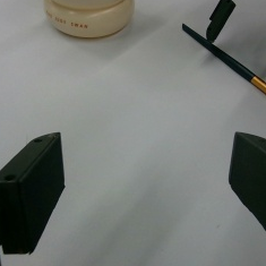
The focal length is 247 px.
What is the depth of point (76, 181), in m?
0.17
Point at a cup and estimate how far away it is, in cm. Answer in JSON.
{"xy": [90, 16], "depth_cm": 24.9}
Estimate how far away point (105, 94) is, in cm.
22.7
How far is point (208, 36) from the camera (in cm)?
24.7
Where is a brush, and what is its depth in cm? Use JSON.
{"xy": [238, 72], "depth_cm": 24.9}
